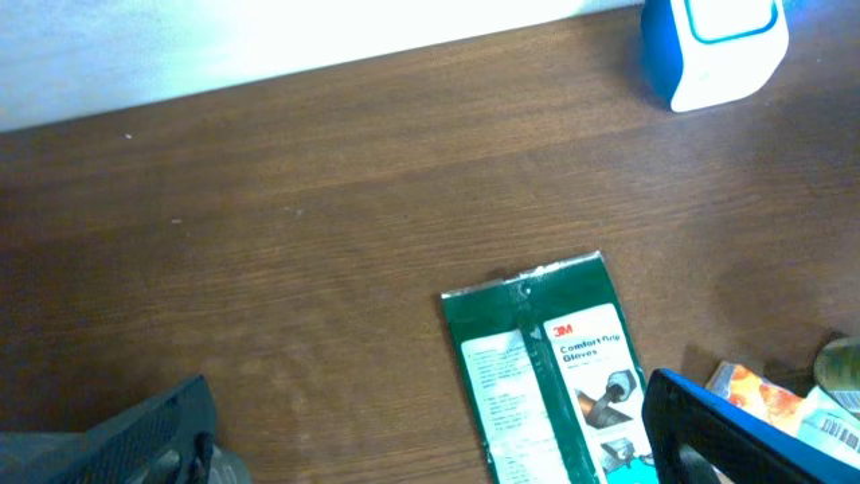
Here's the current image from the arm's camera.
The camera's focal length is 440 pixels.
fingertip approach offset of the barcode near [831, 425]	14.6 centimeters
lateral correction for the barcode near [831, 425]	right
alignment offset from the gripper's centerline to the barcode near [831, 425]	28.1 centimeters to the right, 17.6 centimeters down
